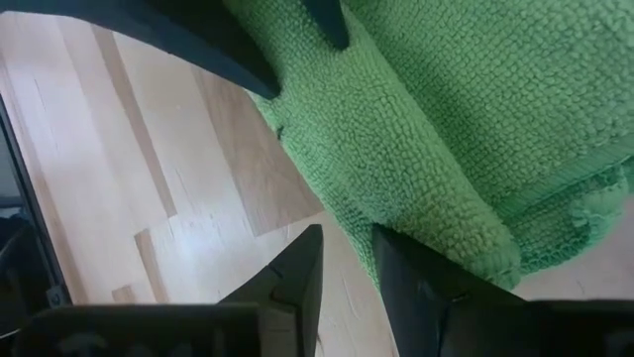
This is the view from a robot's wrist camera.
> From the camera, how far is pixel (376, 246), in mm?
102 millimeters.
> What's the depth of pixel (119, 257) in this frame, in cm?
18.6 centimeters.
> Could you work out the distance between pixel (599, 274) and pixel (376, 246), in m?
0.062 meters.
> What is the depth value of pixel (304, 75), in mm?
104 millimeters.
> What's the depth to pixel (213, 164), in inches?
5.7 inches.
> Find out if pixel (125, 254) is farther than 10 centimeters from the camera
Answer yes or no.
Yes.
